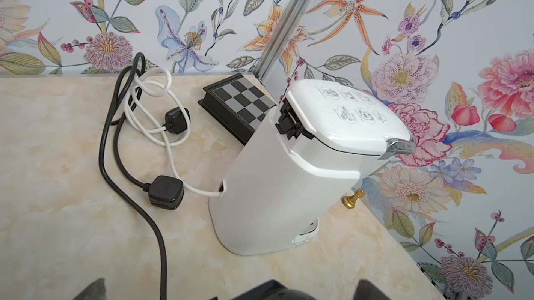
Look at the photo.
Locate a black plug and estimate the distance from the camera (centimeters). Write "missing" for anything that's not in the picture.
(166, 191), 35 cm
